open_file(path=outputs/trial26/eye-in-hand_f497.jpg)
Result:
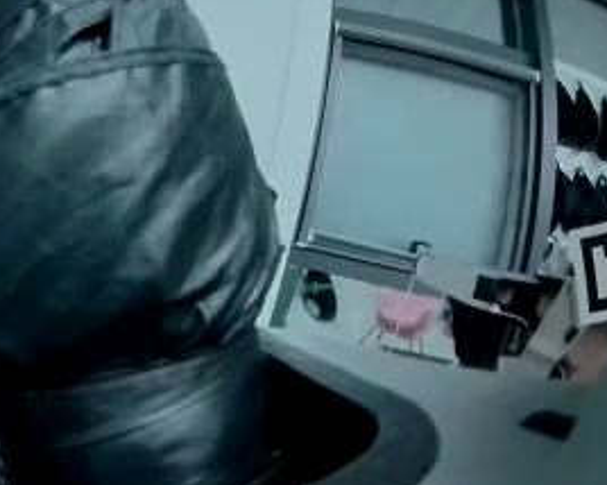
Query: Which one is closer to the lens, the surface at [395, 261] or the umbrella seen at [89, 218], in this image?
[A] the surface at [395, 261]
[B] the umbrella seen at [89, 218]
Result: [B] the umbrella seen at [89, 218]
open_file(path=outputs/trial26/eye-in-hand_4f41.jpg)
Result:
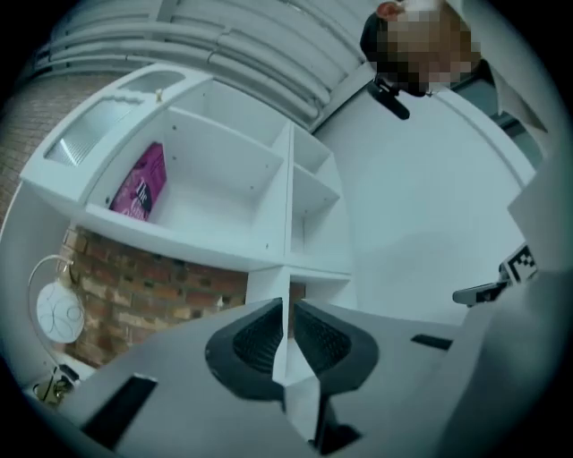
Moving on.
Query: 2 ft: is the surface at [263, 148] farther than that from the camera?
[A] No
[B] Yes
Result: [A] No
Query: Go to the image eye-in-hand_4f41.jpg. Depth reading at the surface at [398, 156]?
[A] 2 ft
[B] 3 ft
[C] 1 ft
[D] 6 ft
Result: [A] 2 ft
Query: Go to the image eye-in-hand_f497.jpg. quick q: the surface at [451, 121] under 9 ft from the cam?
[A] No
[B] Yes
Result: [B] Yes
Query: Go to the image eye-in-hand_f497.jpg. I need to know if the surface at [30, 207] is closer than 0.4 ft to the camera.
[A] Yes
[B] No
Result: [A] Yes
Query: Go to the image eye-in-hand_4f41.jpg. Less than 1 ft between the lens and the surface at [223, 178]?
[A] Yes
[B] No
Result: [B] No
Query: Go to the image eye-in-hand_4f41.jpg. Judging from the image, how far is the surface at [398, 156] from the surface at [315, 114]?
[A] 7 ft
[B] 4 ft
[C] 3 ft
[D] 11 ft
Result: [C] 3 ft
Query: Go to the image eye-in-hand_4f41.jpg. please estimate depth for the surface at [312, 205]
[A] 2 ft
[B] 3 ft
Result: [A] 2 ft
